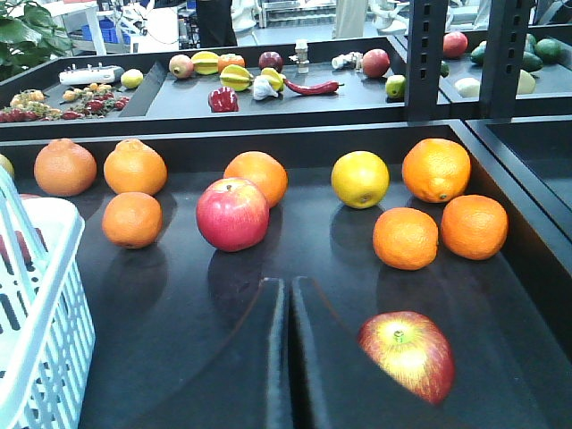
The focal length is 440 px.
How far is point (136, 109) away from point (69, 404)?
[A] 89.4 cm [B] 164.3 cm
[A]

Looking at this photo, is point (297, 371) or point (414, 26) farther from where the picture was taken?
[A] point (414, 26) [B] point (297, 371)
[A]

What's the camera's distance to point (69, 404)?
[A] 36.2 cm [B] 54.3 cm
[A]

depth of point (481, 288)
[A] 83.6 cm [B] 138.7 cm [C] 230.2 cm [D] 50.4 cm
[D]

